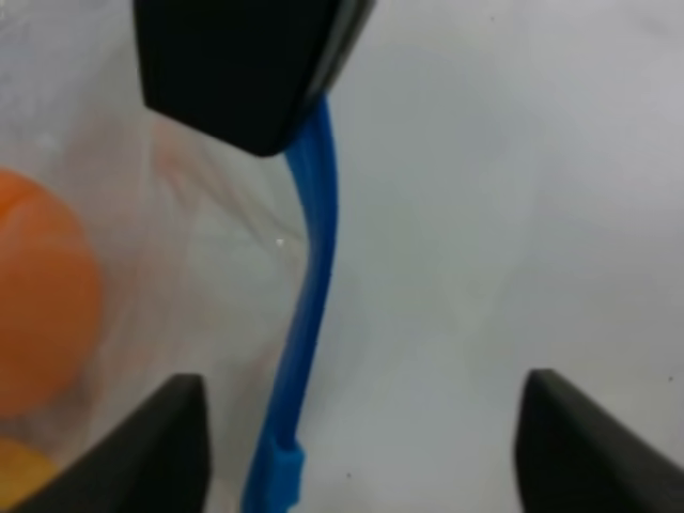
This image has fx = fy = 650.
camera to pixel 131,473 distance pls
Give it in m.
0.094 meters.

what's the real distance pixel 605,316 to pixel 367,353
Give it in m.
Roughly 0.071 meters.

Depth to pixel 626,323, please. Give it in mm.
Depth: 188 millimeters.

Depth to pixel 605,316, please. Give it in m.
I'd estimate 0.189 meters.

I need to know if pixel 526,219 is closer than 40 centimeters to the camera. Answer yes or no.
Yes.

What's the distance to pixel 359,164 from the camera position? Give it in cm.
About 21.5 centimeters.

